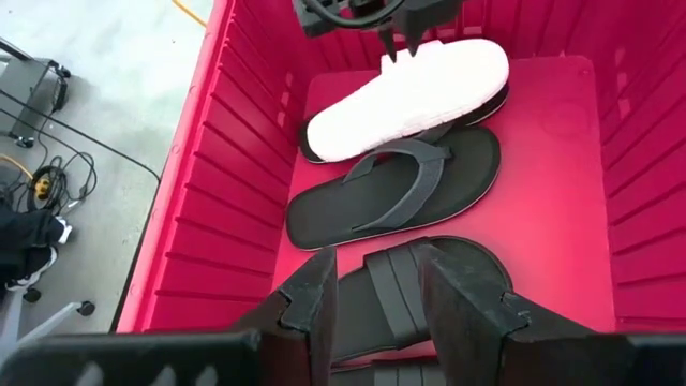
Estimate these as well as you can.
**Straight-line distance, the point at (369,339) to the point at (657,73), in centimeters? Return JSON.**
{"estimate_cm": 36.4}

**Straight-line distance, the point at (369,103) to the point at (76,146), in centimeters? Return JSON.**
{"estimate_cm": 259.1}

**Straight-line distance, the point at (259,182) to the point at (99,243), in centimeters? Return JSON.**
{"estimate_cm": 200.9}

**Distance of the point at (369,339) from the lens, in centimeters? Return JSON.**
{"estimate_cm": 37.8}

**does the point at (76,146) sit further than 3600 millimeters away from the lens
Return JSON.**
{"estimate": false}

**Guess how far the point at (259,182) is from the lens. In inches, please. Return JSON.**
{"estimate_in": 16.9}

